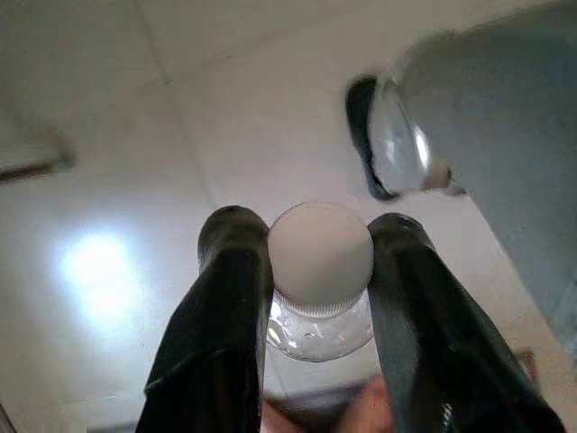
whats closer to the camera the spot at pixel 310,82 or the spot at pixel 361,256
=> The spot at pixel 361,256 is in front.
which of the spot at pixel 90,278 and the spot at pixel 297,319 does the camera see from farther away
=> The spot at pixel 90,278 is further.
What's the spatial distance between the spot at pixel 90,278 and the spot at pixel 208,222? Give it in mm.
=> roughly 820 mm
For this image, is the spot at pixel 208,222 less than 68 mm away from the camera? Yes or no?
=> no
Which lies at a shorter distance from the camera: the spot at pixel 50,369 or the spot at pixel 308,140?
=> The spot at pixel 308,140, by the look of it.
